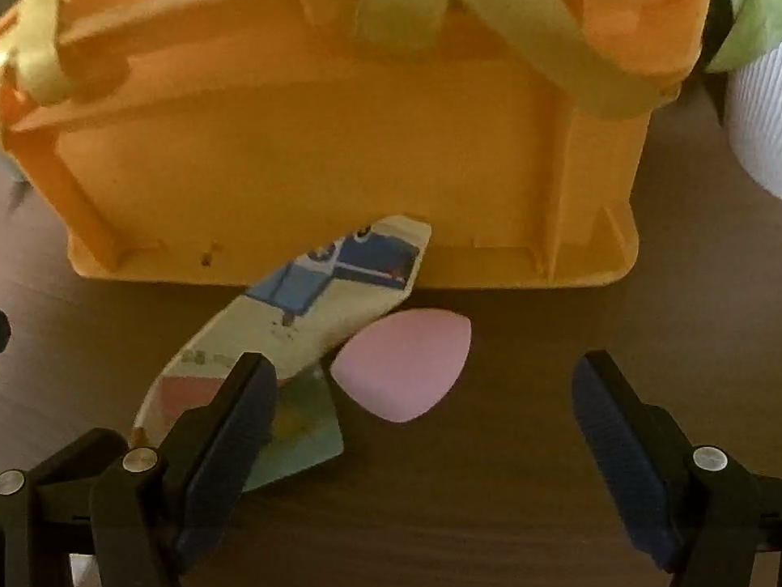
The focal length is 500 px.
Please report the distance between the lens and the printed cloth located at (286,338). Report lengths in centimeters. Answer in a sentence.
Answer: The distance from the camera to the printed cloth located at (286,338) is 16.4 cm.
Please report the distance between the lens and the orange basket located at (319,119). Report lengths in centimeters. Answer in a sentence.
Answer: The distance from the camera to the orange basket located at (319,119) is 14.9 cm.
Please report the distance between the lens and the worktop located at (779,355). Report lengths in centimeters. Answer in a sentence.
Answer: The distance from the camera to the worktop located at (779,355) is 16.9 cm.
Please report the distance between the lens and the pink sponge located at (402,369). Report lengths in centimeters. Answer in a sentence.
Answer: The distance from the camera to the pink sponge located at (402,369) is 16.0 cm.
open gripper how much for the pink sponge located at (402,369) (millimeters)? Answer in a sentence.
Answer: The pink sponge located at (402,369) measures 45 mm across.
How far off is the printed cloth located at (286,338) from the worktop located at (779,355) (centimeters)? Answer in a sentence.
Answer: The vector from the worktop located at (779,355) to the printed cloth located at (286,338) has a length of 20.1 cm.
